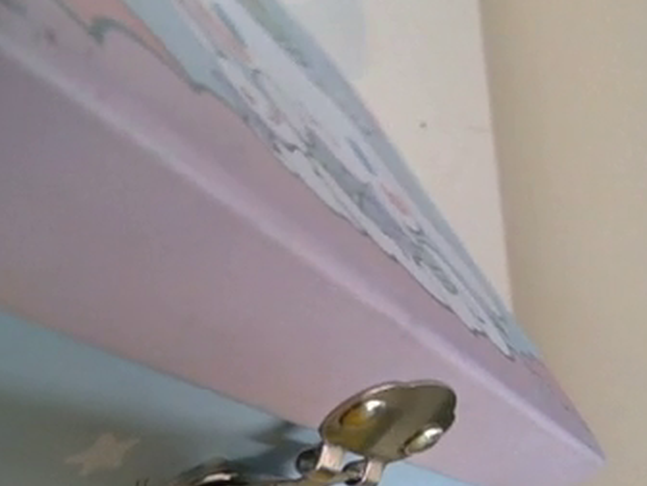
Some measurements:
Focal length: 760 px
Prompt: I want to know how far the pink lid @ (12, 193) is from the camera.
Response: about 4.1 centimeters

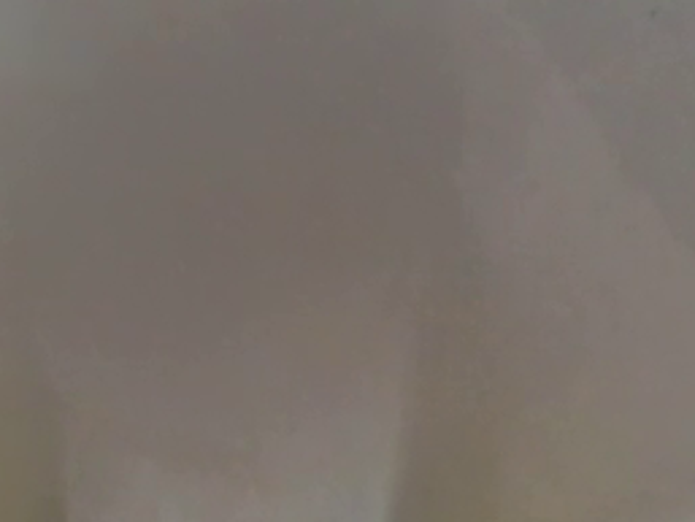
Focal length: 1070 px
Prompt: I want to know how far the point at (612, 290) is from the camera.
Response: about 8.8 centimeters

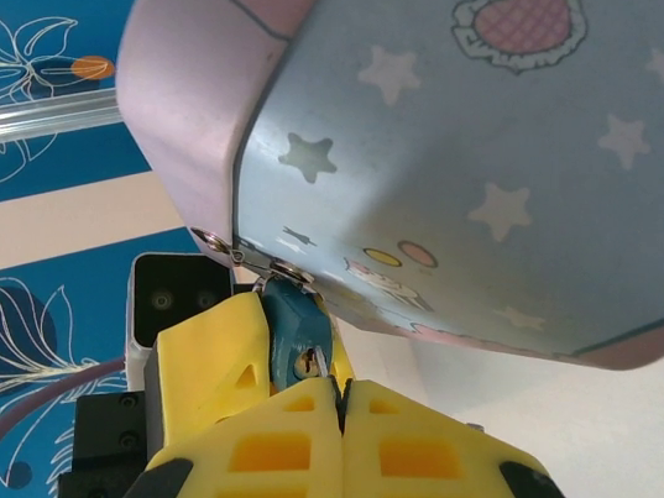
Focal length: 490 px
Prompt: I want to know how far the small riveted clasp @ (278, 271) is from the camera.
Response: about 11.9 centimeters

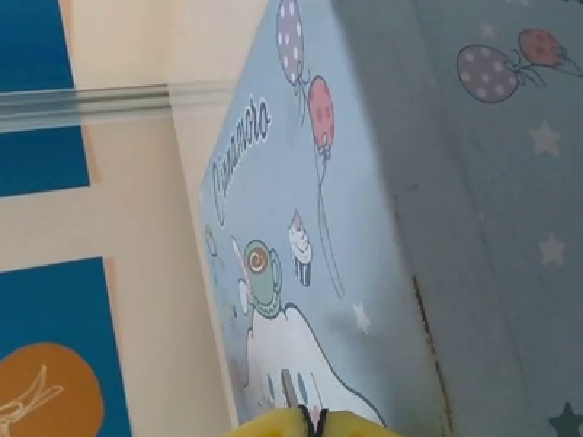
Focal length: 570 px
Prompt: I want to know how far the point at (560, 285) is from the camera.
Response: about 10.1 centimeters

